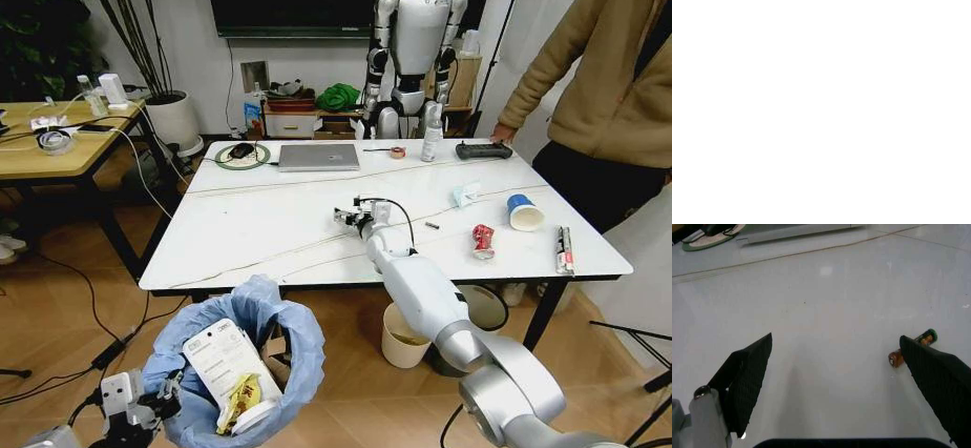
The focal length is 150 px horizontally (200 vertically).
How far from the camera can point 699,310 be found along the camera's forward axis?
22.0 centimetres

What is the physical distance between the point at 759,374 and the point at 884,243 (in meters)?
0.249

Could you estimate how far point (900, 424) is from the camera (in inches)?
3.77

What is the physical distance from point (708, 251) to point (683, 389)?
36.0 centimetres

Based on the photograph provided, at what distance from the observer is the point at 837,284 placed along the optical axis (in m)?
0.200

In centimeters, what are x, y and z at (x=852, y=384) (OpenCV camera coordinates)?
(2.5, 2.8, 11.6)

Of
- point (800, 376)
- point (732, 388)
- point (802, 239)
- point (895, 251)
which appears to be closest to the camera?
point (732, 388)

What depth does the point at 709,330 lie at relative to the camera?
0.619 ft

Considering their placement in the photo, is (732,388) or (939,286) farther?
(939,286)

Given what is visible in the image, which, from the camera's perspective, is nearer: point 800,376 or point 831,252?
point 800,376

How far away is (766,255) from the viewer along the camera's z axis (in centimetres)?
30.3

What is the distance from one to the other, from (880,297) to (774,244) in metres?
0.261

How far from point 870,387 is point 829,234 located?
275mm

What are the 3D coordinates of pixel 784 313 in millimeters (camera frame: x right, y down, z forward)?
(-43, -21, 182)

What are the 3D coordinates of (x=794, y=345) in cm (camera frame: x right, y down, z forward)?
(-2.5, 0.6, 15.0)

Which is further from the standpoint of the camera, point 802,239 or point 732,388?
point 802,239

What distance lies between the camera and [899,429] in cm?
9.4

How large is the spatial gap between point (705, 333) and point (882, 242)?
28.0 cm

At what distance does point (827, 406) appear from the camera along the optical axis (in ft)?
0.362

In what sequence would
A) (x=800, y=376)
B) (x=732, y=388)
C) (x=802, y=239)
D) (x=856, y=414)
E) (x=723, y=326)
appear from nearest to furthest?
1. (x=732, y=388)
2. (x=856, y=414)
3. (x=800, y=376)
4. (x=723, y=326)
5. (x=802, y=239)

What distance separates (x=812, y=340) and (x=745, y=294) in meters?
0.139

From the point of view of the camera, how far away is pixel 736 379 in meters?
0.076

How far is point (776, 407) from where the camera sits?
0.116m
